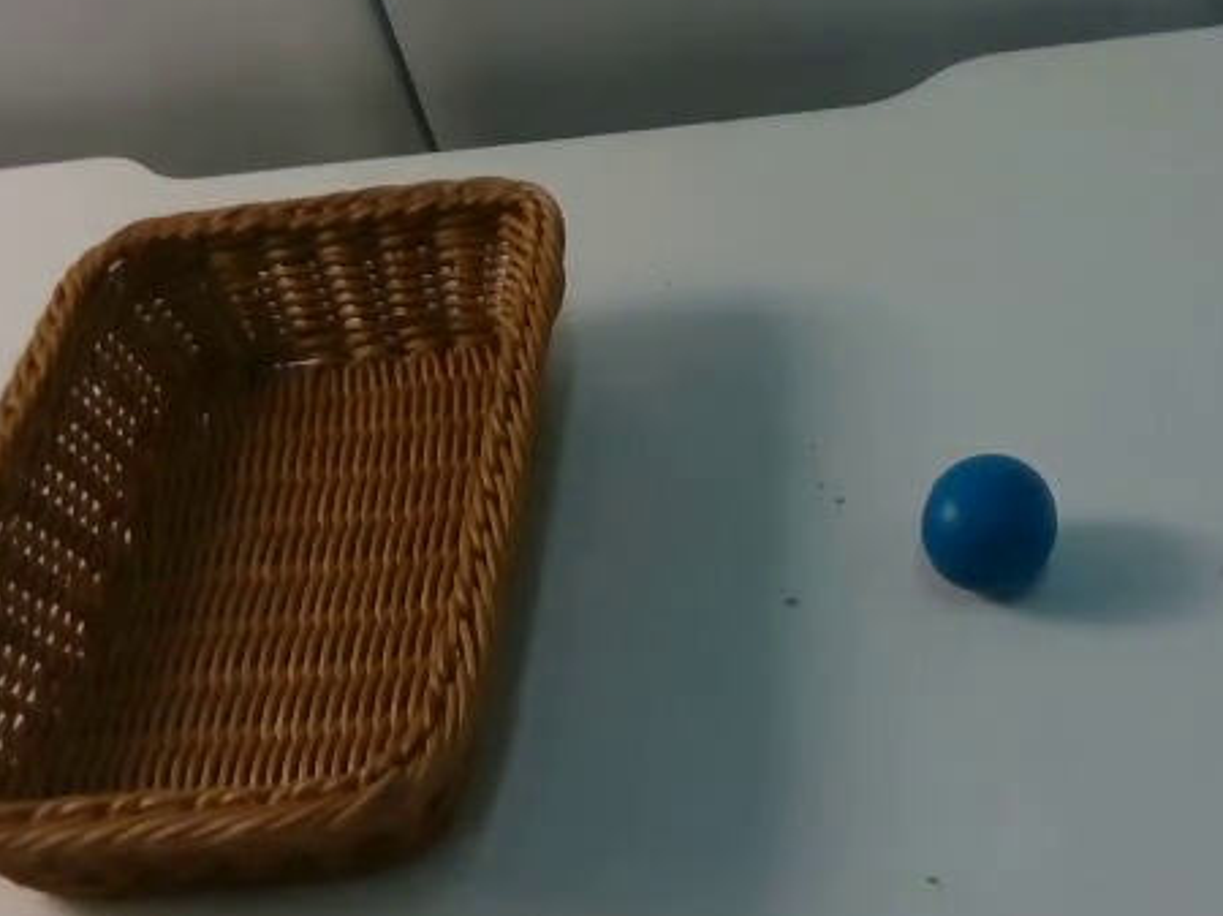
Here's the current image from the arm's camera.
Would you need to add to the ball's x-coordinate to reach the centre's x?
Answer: No.
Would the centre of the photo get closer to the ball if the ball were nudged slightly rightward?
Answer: No.
